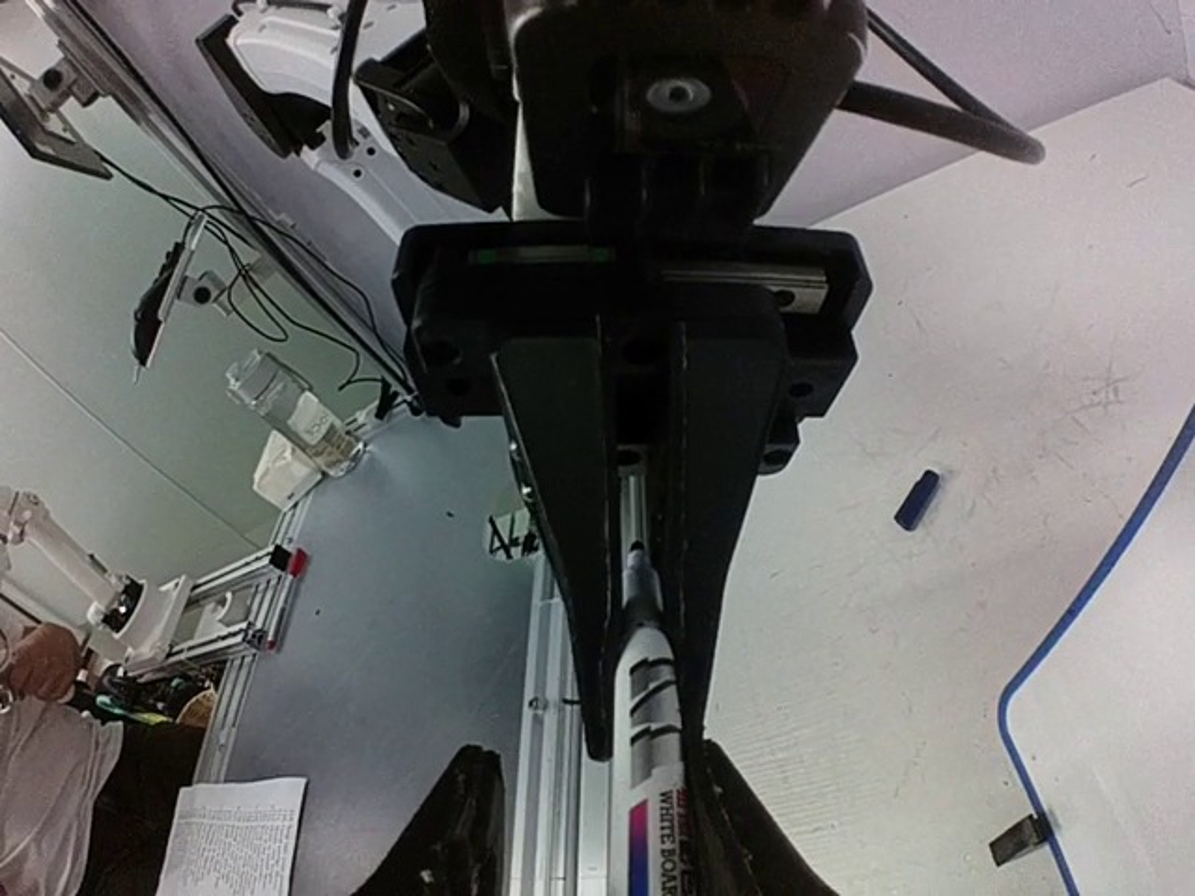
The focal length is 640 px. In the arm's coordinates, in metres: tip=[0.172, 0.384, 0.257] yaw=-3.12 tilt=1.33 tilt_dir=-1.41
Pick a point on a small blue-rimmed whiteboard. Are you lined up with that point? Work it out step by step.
Small blue-rimmed whiteboard: pixel (1096, 714)
Spot straight below the gripper: (861, 887)
Offset right in the image ≈ 0.120 m
Offset up in the image ≈ 0.027 m
Image right, in the arm's axes = (cos(yaw), sin(yaw)) = (cos(-3.12), sin(-3.12)) = (-1.000, -0.022)
Image up, in the arm's axes = (-sin(yaw), cos(yaw)) = (0.022, -1.000)
Move = offset right × image right + offset up × image up = 0.120 × (-1.000, -0.022) + 0.027 × (0.022, -1.000) = (-0.119, -0.030) m
Goal = tip + move = (0.172, 0.384) + (-0.119, -0.030) = (0.053, 0.354) m
Distance to move = √((-0.119)² + (-0.030)²) = 0.123 m
Lined up (within 0.02 m)? 0.123 ≥ 0.02, so no
